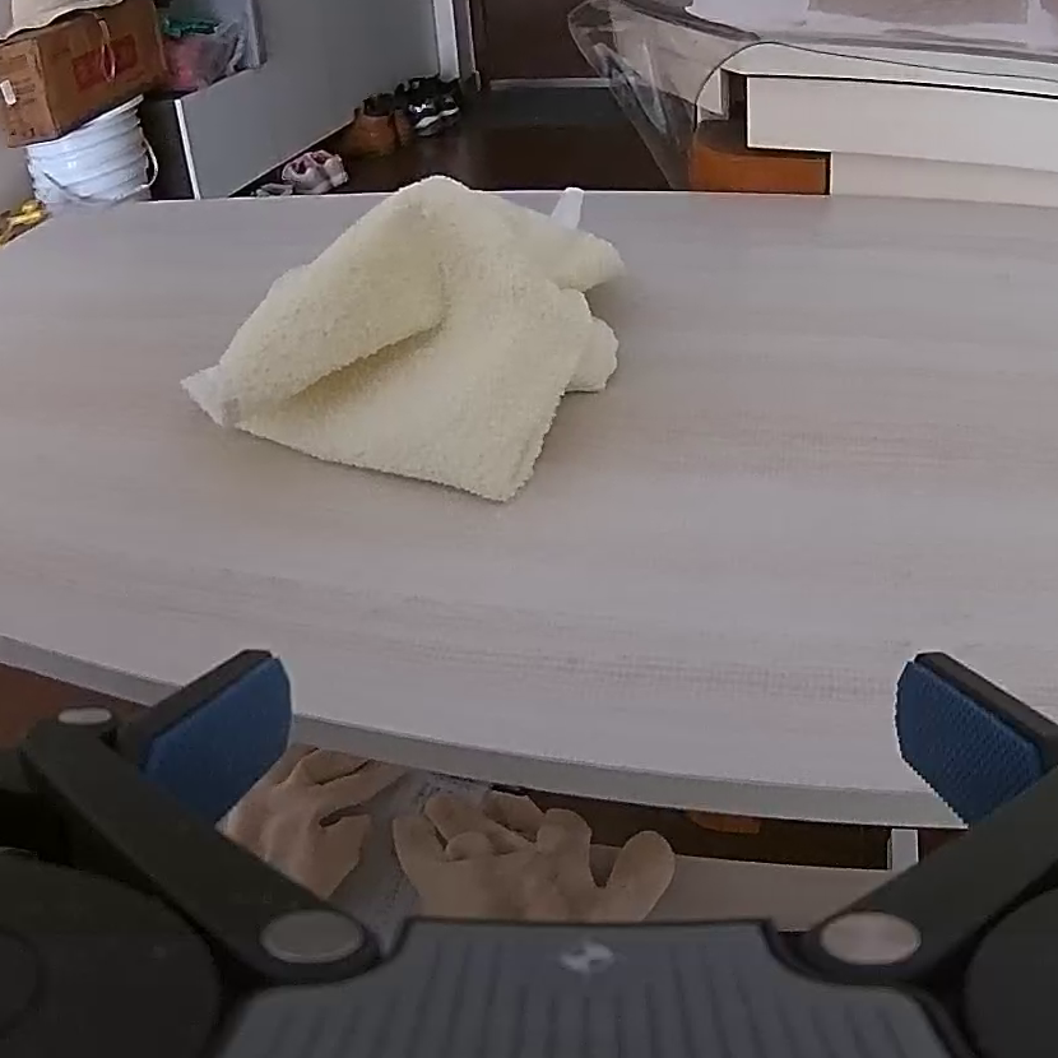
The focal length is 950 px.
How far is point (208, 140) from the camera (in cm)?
224.1
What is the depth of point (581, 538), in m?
0.270
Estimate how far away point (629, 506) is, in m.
0.281
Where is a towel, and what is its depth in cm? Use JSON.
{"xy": [427, 352], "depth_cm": 29.9}
